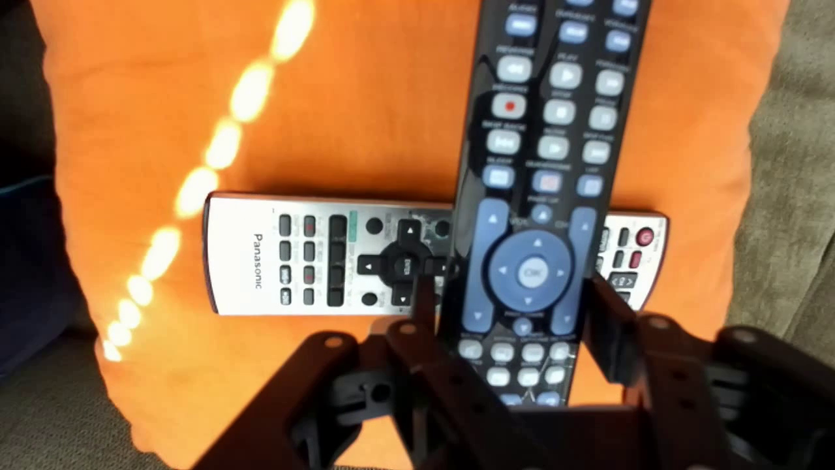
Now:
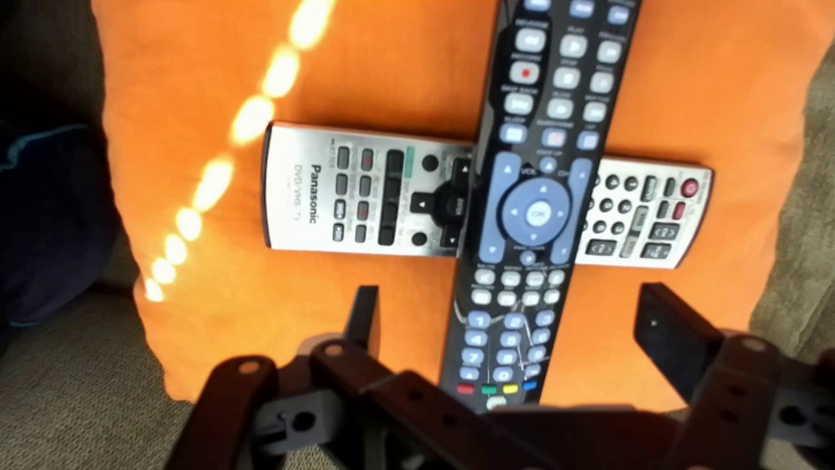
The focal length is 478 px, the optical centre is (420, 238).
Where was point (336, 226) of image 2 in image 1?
[283, 290]
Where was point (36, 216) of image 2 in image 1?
[1, 270]
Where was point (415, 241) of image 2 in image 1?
[365, 302]
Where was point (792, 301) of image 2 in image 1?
[765, 320]
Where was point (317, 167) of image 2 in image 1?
[259, 236]
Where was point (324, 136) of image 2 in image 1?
[264, 206]
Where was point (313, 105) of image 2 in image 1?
[259, 170]
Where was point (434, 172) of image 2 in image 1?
[379, 235]
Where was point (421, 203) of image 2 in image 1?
[368, 265]
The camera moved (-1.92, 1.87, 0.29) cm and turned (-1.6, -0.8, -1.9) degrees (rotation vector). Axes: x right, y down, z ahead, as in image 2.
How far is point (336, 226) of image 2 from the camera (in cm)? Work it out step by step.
Same point in image 1: (283, 290)
Lens distortion: small
Without the rotation = (283, 290) rotated by (1.6, 0.8, 1.9) degrees = (289, 272)
Shift in x = 289 - 336 = -47 px
Pixels from centre = 289 - 420 = -131 px
Depth = (focal length * move right - pixels from centre * move ahead) / shift = (478 * (-1.92) - (-131) * 0.29) / (-47) = (-917.76 - (-37.99)) / (-47) = -879.77 / (-47) = 18.7 cm
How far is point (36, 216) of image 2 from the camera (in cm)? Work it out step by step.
Same point in image 1: (1, 270)
Lens distortion: small
Without the rotation = (1, 270) rotated by (1.6, 0.8, 1.9) degrees = (12, 243)
Shift in y = 243 - 216 = 27 px
Pixels from centre = 243 - 238 = 5 px
Depth = (focal length * move down - pixels from centre * move ahead) / shift = (478 * 1.87 - 5 * 0.29) / 27 = (893.86 - 1.45) / 27 = 892.41 / 27 = 33.1 cm
